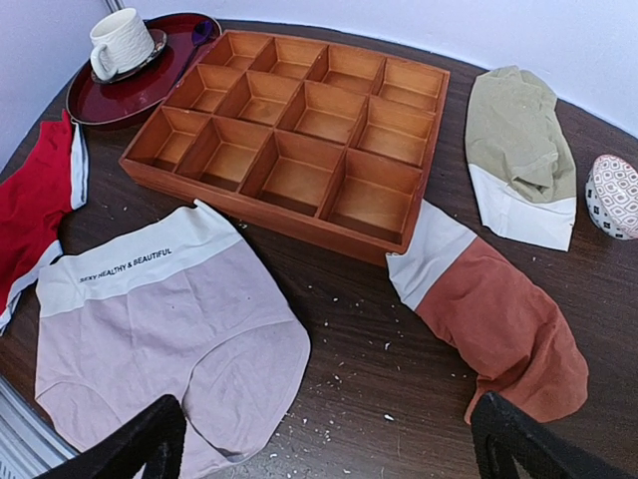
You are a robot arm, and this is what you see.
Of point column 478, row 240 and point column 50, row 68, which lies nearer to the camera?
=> point column 478, row 240
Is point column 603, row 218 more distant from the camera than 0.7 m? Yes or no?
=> No.
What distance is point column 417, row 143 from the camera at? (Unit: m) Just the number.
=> 0.394
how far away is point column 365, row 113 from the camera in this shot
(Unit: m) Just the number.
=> 0.379
